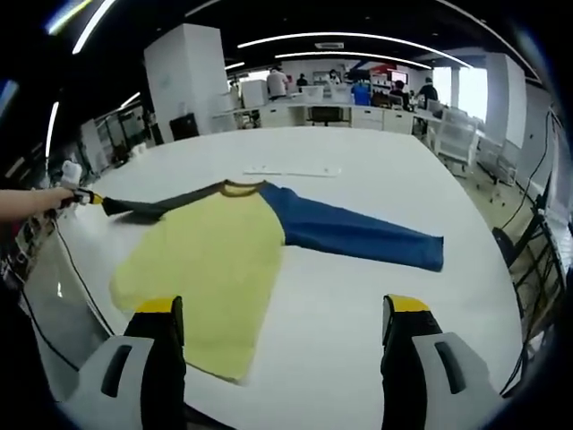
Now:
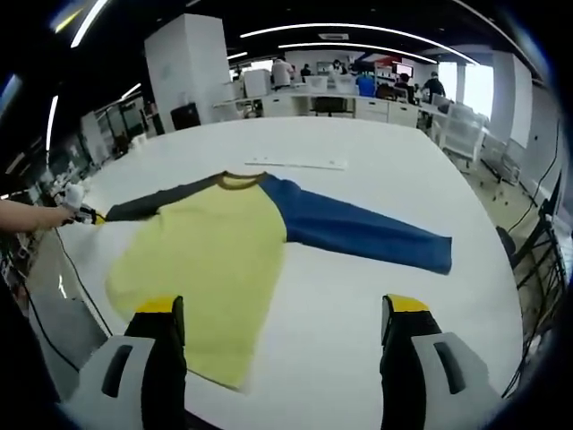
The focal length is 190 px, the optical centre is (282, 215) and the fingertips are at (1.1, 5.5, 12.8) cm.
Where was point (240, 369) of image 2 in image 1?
[240, 363]
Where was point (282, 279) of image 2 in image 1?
[281, 280]
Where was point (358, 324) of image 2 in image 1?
[355, 321]
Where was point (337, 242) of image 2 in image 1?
[333, 244]
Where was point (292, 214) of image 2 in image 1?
[290, 219]
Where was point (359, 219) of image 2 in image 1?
[353, 223]
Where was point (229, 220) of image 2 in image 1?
[230, 226]
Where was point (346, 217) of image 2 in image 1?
[341, 221]
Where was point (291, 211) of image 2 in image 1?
[289, 217]
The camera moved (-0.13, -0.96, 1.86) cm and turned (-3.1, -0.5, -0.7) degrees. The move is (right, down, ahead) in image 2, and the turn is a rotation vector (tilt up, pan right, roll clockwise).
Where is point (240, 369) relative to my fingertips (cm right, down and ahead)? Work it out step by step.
Match in image 1: (240, 363)
Lens distortion: too large to triangulate
Estimated depth ~ 16.3 cm
Right of the camera ~ -4.9 cm
Down from the camera ~ 17.8 cm
From the fingertips = (right, down, depth) - fingertips = (-4.9, 17.8, 16.3) - (1.1, 5.5, 12.8) = (-6.0, 12.3, 3.5) cm
Between the fingers? no
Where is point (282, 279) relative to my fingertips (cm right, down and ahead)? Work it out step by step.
Match in image 1: (281, 280)
Lens distortion: too large to triangulate
Estimated depth ~ 25.6 cm
Right of the camera ~ -0.1 cm
Down from the camera ~ 9.0 cm
From the fingertips = (right, down, depth) - fingertips = (-0.1, 9.0, 25.6) - (1.1, 5.5, 12.8) = (-1.2, 3.5, 12.8) cm
Between the fingers? no
